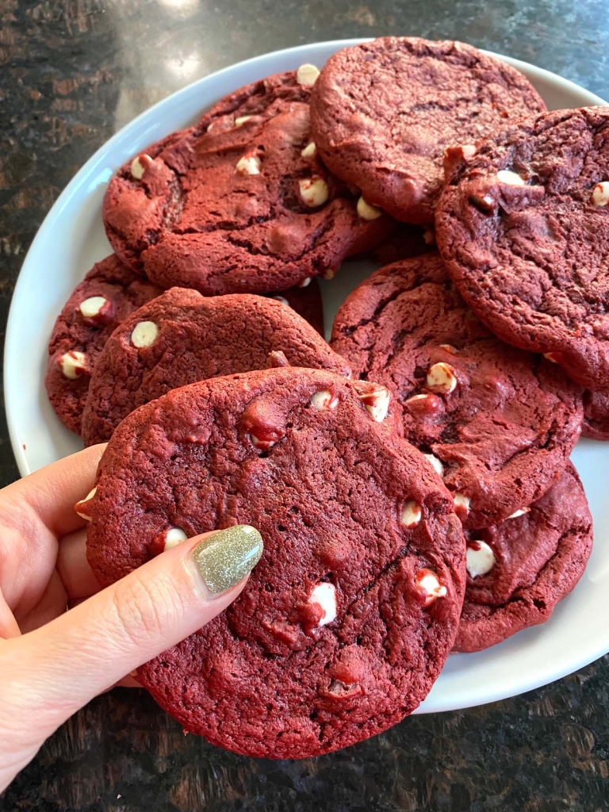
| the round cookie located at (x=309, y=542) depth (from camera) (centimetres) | 21 |
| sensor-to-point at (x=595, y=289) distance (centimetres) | 25 |
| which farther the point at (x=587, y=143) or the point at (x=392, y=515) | point at (x=587, y=143) |
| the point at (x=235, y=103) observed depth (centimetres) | 31 |
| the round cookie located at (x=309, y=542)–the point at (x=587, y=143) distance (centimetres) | 15 |
